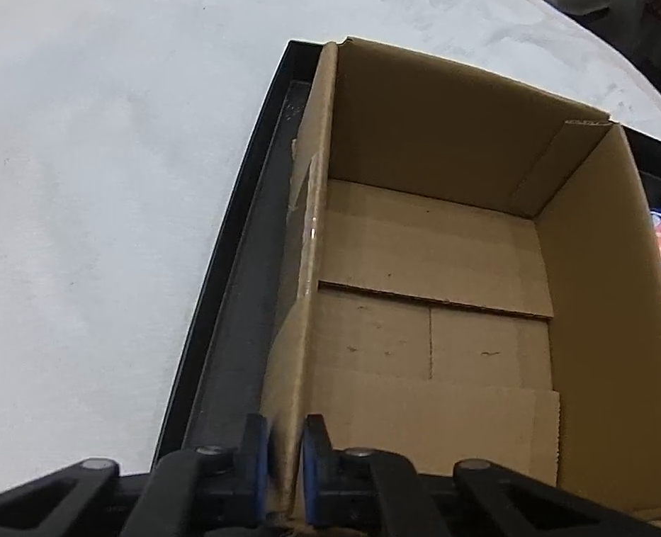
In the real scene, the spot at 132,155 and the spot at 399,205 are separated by 16.9 centimeters, point to point.
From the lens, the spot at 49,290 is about 26.1 centimeters away.
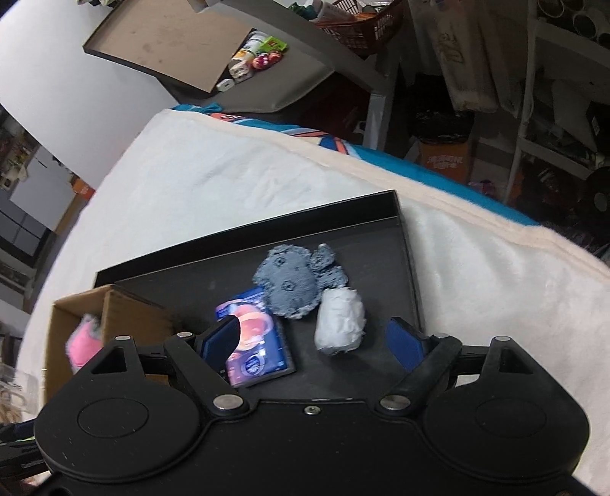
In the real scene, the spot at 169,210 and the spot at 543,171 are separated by 79.1 centimeters, point to point.
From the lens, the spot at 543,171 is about 49.8 centimeters away.
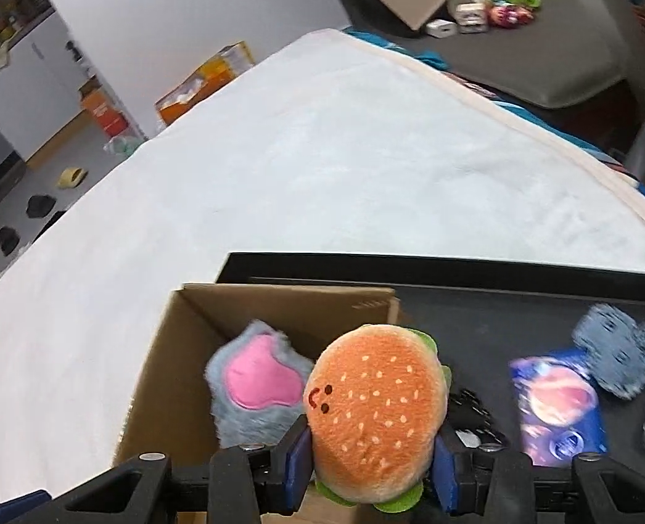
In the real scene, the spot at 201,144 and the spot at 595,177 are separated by 51.4 centimeters, point to point.
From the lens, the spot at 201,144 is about 64.0 centimeters away.
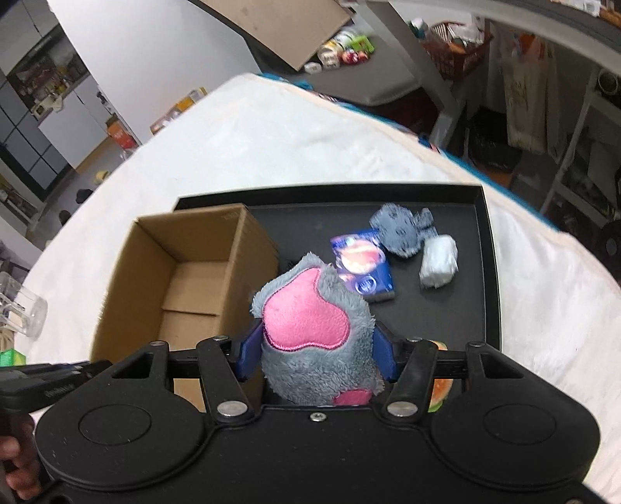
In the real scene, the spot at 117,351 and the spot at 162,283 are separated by 10.8 centimeters, point to point.
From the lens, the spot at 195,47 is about 118.5 centimeters away.
